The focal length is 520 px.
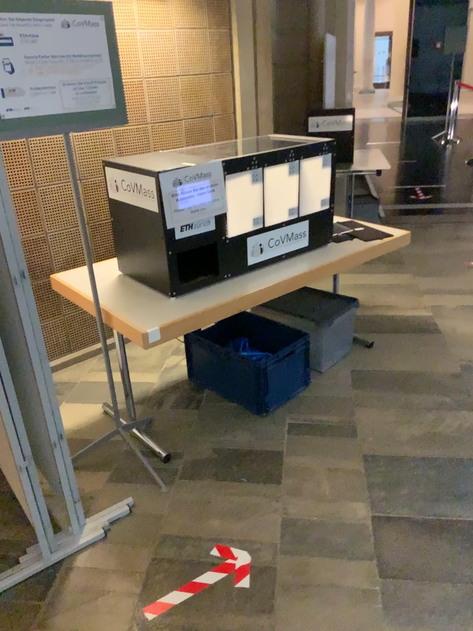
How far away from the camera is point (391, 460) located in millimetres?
2246

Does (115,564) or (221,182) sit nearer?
(115,564)

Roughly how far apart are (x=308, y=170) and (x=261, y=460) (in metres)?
1.35

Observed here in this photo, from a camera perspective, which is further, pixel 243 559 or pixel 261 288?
pixel 261 288

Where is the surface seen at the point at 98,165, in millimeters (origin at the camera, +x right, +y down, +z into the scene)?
(-773, -810, 2949)

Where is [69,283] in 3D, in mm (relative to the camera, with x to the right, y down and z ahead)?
(-771, -116, 2418)

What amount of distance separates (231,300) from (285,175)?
0.67 m

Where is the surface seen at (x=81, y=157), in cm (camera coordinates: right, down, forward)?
(-86, -84, 290)

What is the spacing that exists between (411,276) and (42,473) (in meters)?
3.21

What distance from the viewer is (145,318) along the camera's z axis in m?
1.97

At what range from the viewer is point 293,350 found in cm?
269

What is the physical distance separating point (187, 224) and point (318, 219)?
803 mm

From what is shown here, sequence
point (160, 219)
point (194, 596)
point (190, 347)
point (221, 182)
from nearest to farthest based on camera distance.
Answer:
point (194, 596), point (160, 219), point (221, 182), point (190, 347)

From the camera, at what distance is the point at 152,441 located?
2.45 meters

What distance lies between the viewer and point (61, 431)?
1.99 metres

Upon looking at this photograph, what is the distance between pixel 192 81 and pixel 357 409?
7.28 ft

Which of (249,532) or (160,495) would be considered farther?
(160,495)

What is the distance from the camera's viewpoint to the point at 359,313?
3.65 meters

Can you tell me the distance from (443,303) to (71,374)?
2545 millimetres

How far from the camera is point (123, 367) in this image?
8.13 ft

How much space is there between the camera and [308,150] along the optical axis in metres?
2.43

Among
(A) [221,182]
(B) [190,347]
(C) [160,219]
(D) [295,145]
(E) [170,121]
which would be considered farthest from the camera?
(E) [170,121]

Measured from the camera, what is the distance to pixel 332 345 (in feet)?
9.77
